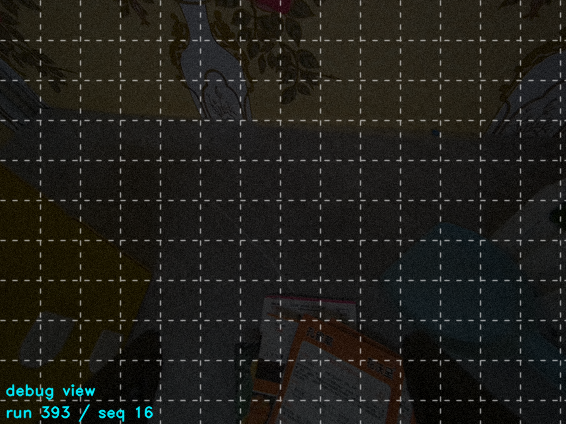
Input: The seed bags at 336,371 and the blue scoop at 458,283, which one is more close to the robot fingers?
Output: seed bags
